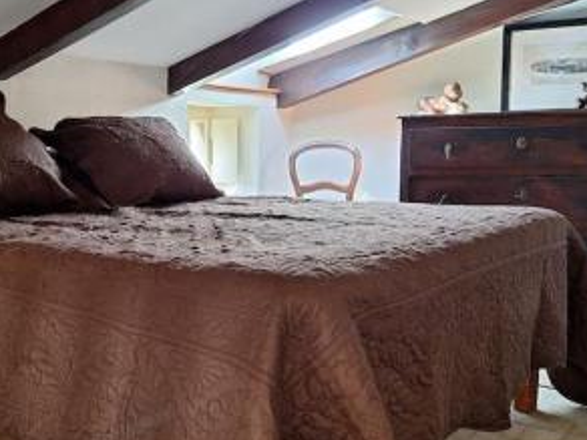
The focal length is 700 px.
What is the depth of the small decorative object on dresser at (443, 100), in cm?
438.7
